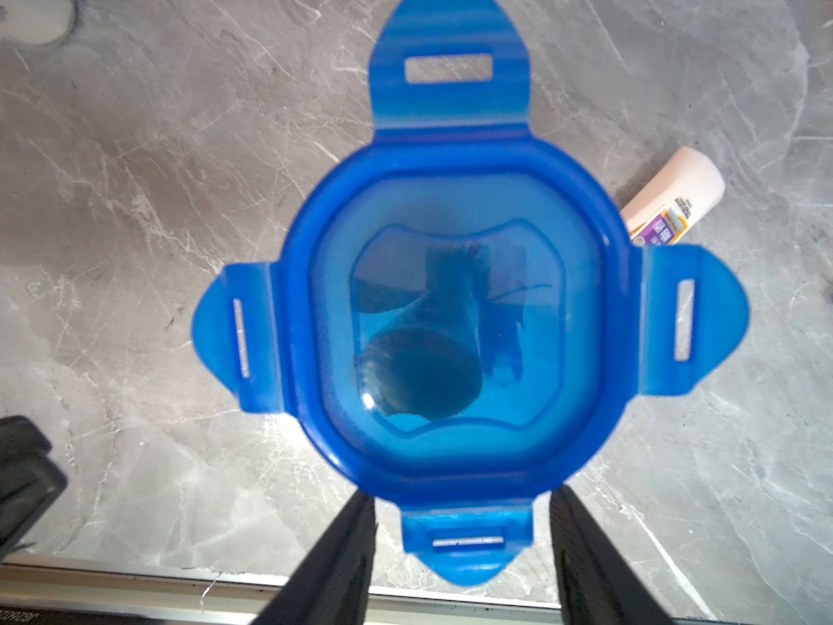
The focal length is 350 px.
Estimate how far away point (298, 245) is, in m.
0.08
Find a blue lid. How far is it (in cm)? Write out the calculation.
Pixel: (454, 324)
Edge pixels: (303, 428), (578, 165)
Size in the image = √((578 − 303)² + (428 − 165)²) = 381 px
Real size ≈ 8.2 cm
Depth = focal length × real size / size in the image = 350 × 8.2 / 381 = 7.5 cm
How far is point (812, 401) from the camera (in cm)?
24.6
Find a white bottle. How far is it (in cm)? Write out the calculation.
Pixel: (683, 191)
Edge pixels: (650, 180), (695, 222)
Size in the image = √((695 − 650)² + (222 − 180)²) = 62 px
Real size ≈ 3.4 cm
Depth = focal length × real size / size in the image = 350 × 3.4 / 62 = 19.2 cm
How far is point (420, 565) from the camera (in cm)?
25.2
